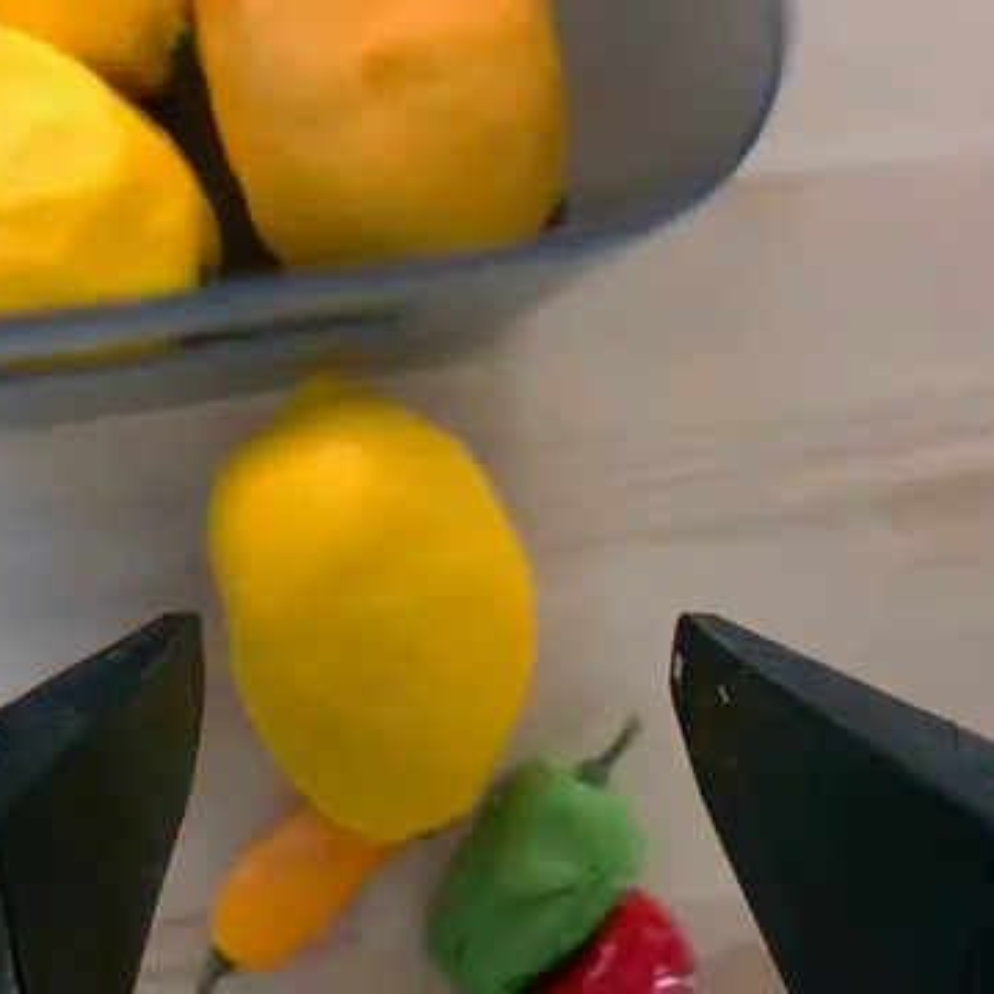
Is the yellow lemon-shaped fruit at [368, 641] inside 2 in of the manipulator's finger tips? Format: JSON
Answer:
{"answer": true}
